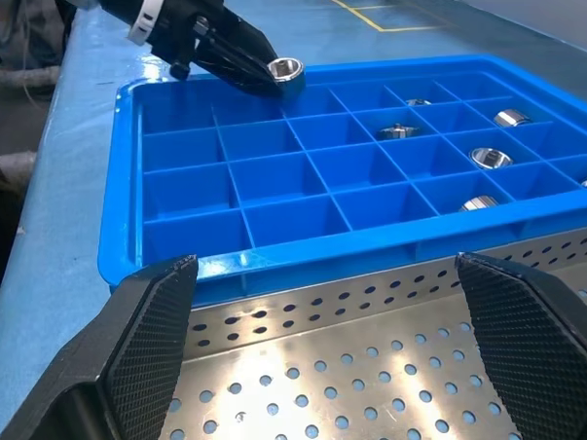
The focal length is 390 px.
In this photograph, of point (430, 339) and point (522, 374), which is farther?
point (430, 339)

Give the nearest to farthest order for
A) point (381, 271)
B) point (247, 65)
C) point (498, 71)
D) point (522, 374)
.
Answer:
point (522, 374), point (381, 271), point (247, 65), point (498, 71)

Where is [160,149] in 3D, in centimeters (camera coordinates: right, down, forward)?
(-10.1, -5.4, 29.0)

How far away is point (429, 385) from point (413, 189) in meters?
0.119

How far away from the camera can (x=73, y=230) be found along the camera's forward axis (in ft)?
0.915

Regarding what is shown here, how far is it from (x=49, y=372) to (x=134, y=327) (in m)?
0.014

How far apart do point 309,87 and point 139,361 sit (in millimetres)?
322

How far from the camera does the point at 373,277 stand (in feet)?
0.670

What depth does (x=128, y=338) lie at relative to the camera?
6.4cm

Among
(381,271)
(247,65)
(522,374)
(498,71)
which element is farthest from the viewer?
(498,71)

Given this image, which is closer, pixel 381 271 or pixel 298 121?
pixel 381 271

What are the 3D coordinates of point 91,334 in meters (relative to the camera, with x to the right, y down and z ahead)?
(-0.034, 0.020, 0.064)

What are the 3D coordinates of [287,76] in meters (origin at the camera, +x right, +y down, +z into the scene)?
(-0.005, -0.117, 0.313)

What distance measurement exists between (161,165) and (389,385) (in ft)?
0.731

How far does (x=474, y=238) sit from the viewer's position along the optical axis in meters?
0.216

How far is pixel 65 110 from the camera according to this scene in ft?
1.370

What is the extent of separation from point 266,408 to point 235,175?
0.152 meters

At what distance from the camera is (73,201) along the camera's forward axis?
30.2 centimetres

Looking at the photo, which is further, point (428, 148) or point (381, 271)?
point (428, 148)

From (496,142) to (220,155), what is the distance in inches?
8.93

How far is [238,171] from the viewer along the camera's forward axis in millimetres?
271

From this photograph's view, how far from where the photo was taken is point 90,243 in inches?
10.59

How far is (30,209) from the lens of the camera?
0.295 meters
